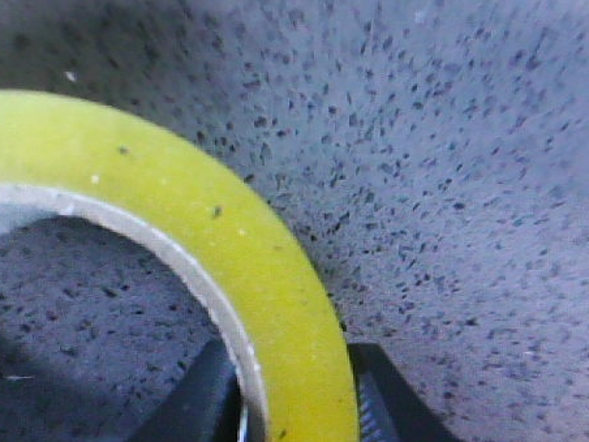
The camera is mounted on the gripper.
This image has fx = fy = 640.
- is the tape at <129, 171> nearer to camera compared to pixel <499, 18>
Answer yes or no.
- Yes
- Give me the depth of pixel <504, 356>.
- About 16.8 cm
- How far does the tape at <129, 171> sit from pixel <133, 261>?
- About 6.1 cm
